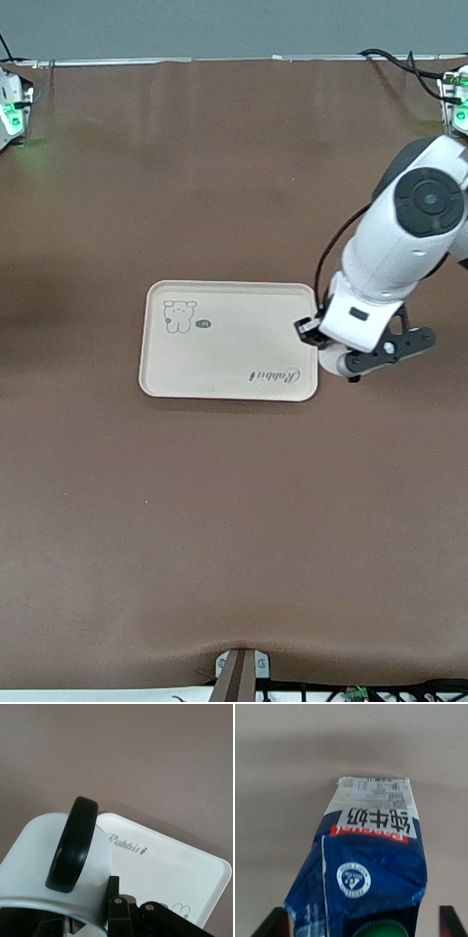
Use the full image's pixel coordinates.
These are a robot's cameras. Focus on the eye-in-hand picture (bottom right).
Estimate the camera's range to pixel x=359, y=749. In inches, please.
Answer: Roughly 11.6 in from the viewpoint.
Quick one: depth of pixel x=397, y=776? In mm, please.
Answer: Approximately 303 mm.
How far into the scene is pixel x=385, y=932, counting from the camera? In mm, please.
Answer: Maybe 133 mm.
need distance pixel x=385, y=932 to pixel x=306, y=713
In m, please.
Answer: ~0.230 m
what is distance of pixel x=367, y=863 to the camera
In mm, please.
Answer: Roughly 149 mm from the viewpoint.
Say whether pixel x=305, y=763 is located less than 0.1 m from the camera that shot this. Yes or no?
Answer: no
